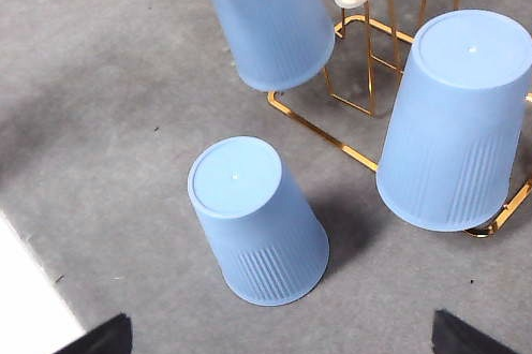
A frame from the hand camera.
Compute the distance along the gripper's forward axis from the finger tips to the blue cup at (267,239).
0.152 meters
